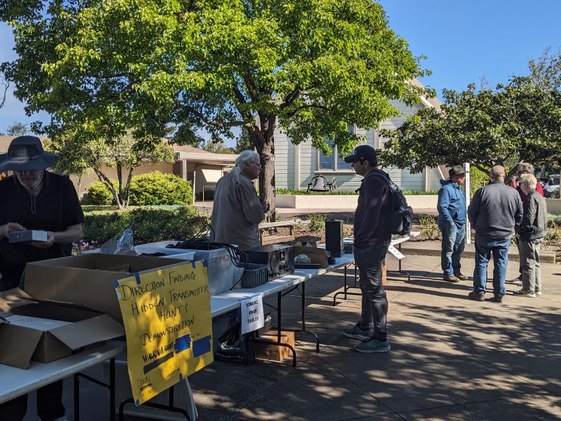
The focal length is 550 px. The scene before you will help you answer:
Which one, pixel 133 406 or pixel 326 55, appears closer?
pixel 133 406

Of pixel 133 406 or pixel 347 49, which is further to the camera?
pixel 347 49

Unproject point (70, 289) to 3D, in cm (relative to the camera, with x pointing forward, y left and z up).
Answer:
(278, 107, -40)

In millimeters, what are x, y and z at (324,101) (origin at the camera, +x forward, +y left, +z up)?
(13651, -1086, 2673)

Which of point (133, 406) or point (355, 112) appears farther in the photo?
point (355, 112)

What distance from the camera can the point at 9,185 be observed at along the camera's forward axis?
3.47 meters

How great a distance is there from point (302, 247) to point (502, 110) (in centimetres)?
1268

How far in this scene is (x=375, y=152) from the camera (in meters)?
5.12

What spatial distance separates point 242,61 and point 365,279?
789 centimetres

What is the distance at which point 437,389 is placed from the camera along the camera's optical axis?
4.40m

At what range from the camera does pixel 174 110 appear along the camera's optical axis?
46.4 feet

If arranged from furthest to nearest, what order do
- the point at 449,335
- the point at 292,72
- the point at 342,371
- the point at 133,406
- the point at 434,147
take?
the point at 434,147, the point at 292,72, the point at 449,335, the point at 342,371, the point at 133,406

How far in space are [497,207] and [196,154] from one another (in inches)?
1175

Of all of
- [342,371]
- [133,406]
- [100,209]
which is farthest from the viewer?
[100,209]

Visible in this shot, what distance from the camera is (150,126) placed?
43.9 feet

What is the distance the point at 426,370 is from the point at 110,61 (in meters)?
9.83

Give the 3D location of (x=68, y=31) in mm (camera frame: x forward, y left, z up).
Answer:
(12995, 5041, 4242)

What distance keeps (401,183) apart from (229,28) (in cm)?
1716

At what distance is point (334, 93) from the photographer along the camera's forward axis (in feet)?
40.8

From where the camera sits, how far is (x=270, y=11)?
41.1 feet

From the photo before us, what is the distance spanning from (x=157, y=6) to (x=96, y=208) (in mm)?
15791

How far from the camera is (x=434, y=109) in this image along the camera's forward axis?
17.9 meters

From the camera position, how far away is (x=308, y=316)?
667 centimetres
